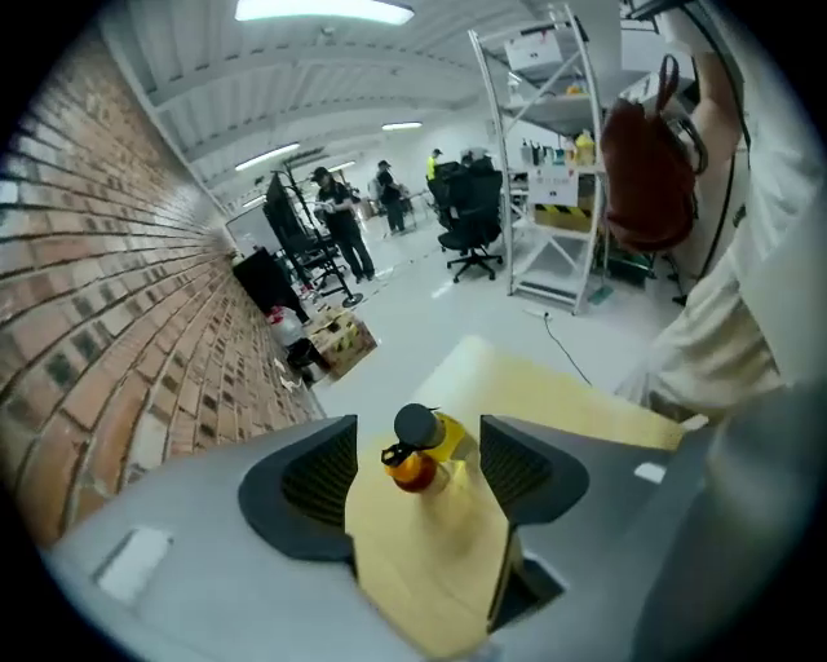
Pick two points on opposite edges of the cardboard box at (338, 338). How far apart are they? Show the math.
Actual span ≈ 36.6 cm
Opposite edges: (321, 353), (359, 321)
Span in pixels = √((359 − 321)² + (353 − 321)²) = 50 px
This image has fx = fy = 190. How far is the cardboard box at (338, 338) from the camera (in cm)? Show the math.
Depth = focal length × actual span ÷ span in pixels = 190 × 36.6 ÷ 50 = 139.1 cm
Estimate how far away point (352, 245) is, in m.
2.44
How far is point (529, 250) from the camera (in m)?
2.08
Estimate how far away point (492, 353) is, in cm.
41.0
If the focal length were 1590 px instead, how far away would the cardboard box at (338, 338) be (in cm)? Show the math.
Depth = focal length × actual span ÷ span in pixels = 1590 × 36.6 ÷ 50 = 1163.9 cm
